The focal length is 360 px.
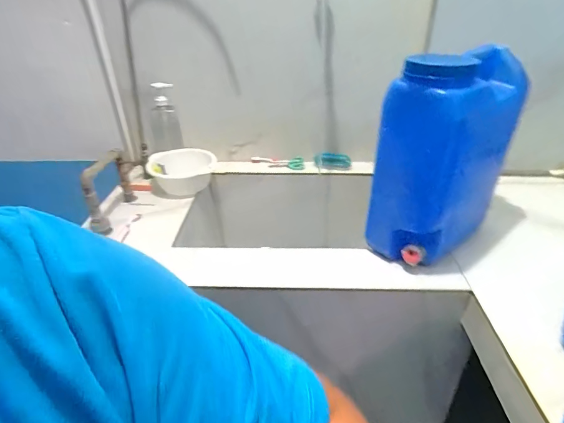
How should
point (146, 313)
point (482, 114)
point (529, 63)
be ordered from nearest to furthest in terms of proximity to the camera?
1. point (146, 313)
2. point (482, 114)
3. point (529, 63)

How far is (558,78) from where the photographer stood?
109.7 centimetres

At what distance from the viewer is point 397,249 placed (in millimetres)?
793

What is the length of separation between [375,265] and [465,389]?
0.464 m

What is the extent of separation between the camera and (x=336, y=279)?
2.522 ft

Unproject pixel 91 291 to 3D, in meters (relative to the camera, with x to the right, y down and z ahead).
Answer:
(-0.085, 0.036, 0.163)

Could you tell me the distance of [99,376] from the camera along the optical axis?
156mm

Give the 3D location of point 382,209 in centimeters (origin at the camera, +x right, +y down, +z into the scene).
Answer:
(21.6, -0.3, 78.8)

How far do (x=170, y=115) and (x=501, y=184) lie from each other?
3.547 ft

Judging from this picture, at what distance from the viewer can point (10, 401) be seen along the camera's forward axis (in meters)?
0.137

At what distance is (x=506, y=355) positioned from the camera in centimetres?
68.9

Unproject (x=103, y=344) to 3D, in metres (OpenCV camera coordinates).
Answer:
(-0.080, 0.059, 0.162)

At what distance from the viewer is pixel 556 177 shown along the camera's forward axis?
3.717 ft

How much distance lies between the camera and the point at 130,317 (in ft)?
0.577

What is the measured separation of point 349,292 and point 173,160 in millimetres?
659

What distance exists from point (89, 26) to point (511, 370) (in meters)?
1.395

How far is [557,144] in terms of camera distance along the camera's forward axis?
1195 mm

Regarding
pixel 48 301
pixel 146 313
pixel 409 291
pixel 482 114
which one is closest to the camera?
pixel 48 301

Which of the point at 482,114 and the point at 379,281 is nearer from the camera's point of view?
the point at 482,114

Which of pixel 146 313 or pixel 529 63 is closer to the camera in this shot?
pixel 146 313

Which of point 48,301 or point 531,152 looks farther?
point 531,152

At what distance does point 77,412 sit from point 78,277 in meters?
0.055

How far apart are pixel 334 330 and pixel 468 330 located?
286 millimetres
